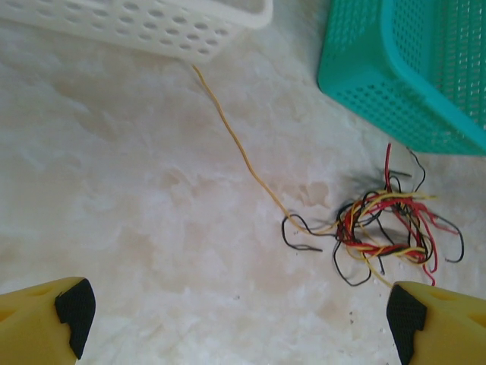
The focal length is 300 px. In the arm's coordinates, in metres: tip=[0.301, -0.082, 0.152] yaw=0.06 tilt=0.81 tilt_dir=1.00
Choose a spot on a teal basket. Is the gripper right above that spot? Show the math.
Teal basket: pixel (414, 87)
Where the gripper would land: (137, 261)
Error right in the image: about 0.172 m
Error up in the image: about 0.130 m
Image right, in the arm's axes = (cos(yaw), sin(yaw)) = (cos(0.06), sin(0.06)) = (0.998, 0.060)
Image up, in the arm's axes = (-sin(yaw), cos(yaw)) = (-0.060, 0.998)
Move = error right * image right + error up * image up = 0.172 * (0.998, 0.060) + 0.130 * (-0.060, 0.998) = (0.164, 0.140) m
New position = tip + move = (0.301, -0.082) + (0.164, 0.140) = (0.465, 0.058) m
Length of the move = sqrt(0.164^2 + 0.140^2) = 0.216 m
Lined up (within 0.02 m)? 0.216 >= 0.02, so no
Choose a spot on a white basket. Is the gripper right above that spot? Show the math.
White basket: pixel (187, 30)
Where the gripper would land: (137, 261)
Error right in the image: about 0.012 m
Error up in the image: about 0.152 m
Image right, in the arm's axes = (cos(yaw), sin(yaw)) = (cos(0.06), sin(0.06)) = (0.998, 0.060)
Image up, in the arm's axes = (-sin(yaw), cos(yaw)) = (-0.060, 0.998)
Move = error right * image right + error up * image up = 0.012 * (0.998, 0.060) + 0.152 * (-0.060, 0.998) = (0.003, 0.152) m
New position = tip + move = (0.301, -0.082) + (0.003, 0.152) = (0.304, 0.070) m
Length of the move = sqrt(0.003^2 + 0.152^2) = 0.152 m
Lined up (within 0.02 m)? 0.152 >= 0.02, so no
